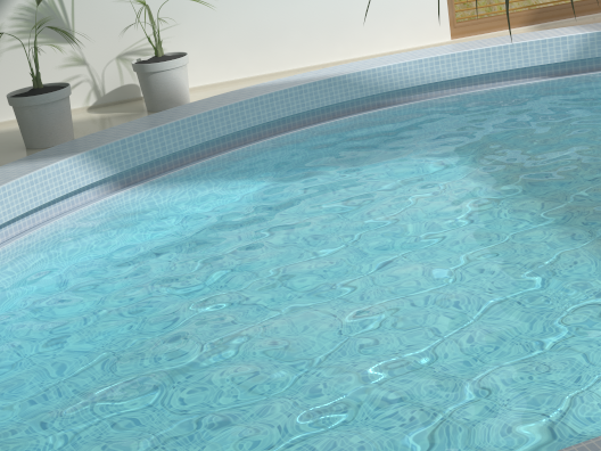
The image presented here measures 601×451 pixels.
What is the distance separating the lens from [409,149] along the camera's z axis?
21.3 feet

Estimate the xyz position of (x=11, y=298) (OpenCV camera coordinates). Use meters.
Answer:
(-1.39, 0.35, 5.07)

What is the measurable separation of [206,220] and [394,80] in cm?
243

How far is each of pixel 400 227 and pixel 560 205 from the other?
0.84 meters

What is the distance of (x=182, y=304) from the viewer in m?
4.68

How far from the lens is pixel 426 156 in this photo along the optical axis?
629 centimetres

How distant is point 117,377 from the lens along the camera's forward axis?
410 centimetres

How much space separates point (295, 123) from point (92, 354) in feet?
11.4

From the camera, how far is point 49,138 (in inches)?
269

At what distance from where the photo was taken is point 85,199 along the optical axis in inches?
254

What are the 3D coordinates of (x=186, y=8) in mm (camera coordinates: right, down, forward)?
(-887, -1681, 7828)

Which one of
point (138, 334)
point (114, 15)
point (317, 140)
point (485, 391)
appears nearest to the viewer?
point (485, 391)

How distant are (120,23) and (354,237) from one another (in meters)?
3.48

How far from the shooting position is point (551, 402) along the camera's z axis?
11.1 feet

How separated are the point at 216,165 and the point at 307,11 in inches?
75.2

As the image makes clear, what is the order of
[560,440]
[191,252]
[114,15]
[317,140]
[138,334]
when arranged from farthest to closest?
[114,15] → [317,140] → [191,252] → [138,334] → [560,440]

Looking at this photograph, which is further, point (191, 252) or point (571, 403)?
point (191, 252)

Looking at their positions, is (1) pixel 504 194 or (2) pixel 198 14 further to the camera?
(2) pixel 198 14

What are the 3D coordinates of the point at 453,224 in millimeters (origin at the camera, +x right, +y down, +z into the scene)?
(777, -2, 5097)

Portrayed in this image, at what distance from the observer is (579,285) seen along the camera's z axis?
4202mm

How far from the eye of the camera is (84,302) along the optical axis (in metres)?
4.89

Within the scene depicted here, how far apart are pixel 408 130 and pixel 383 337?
10.3 ft
